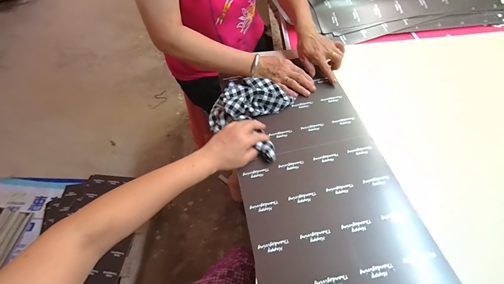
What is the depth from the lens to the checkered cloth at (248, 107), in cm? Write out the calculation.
Edges: (208, 118), (275, 156)
Physical size parallel to the image plane ~ 18.2 cm
Apparent size = sqrt((275 - 208)**2 + (156 - 118)**2) = 77 px
Focal length ~ 230 px
Depth = focal length * physical size / apparent size = 230 * 18.2 / 77 = 54.4 cm
